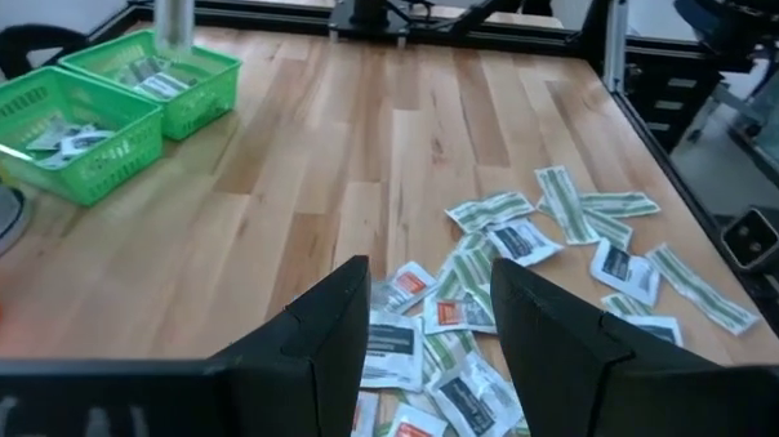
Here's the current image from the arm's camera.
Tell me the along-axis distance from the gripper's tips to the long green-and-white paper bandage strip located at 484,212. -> 281 mm.
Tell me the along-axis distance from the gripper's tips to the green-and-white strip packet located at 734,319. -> 191 mm.
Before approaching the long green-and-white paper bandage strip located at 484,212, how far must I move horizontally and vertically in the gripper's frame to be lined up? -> 70 mm to the right / 85 mm down.
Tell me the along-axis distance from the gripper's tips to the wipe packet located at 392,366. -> 134 mm.
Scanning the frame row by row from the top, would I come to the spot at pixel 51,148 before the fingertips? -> Yes.
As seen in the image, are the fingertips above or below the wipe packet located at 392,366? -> Above.
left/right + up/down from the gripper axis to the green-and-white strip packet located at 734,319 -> 263 mm to the right / 145 mm down.
